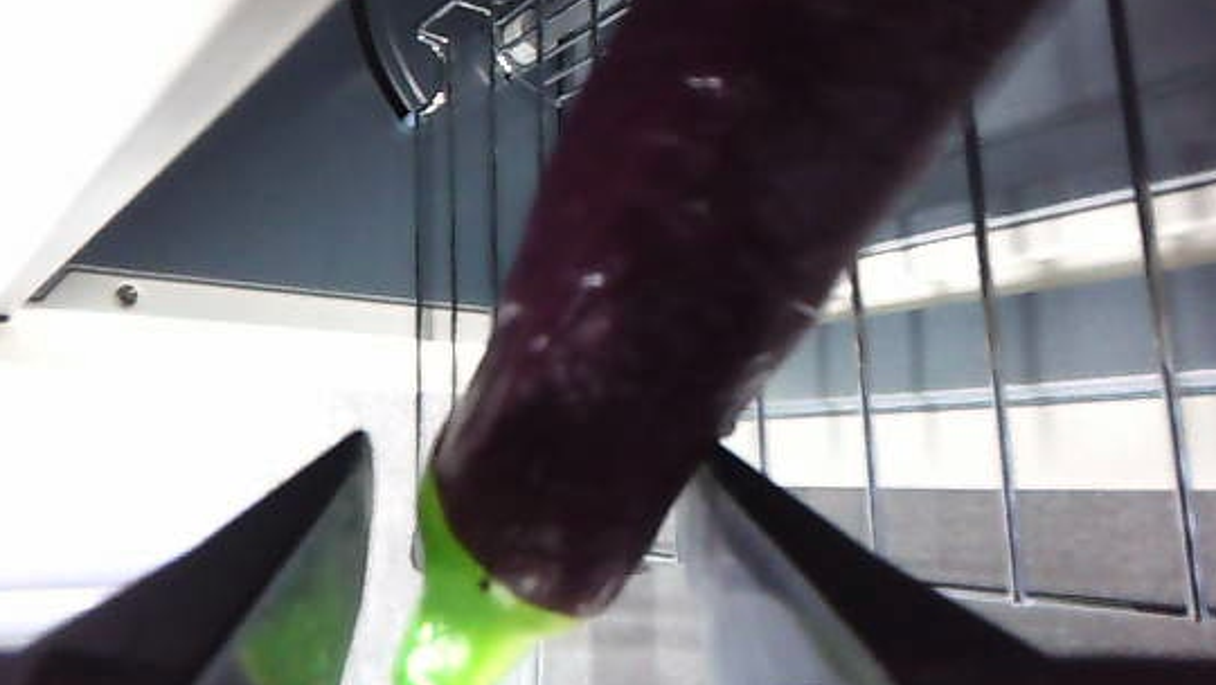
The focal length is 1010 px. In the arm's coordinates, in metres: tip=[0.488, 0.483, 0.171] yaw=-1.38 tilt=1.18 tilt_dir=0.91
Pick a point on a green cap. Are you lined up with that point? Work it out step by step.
Green cap: at (474, 627)
Going straight down, the gripper lands at: (1107, 539)
Offset right in the image ≈ 0.004 m
Offset up in the image ≈ -0.021 m
Image right, in the arm's axes = (cos(yaw), sin(yaw)) = (cos(-1.38), sin(-1.38)) = (0.190, -0.982)
Image up, in the arm's axes = (-sin(yaw), cos(yaw)) = (0.982, 0.190)
Move = offset right × image right + offset up × image up = 0.004 × (0.190, -0.982) + (-0.021) × (0.982, 0.190) = (-0.020, -0.008) m
New position = tip + move = (0.488, 0.483) + (-0.020, -0.008) = (0.468, 0.475) m
Distance to move = √((-0.020)² + (-0.008)²) = 0.022 m
Lined up (within 0.02 m)? 0.022 ≥ 0.02, so no
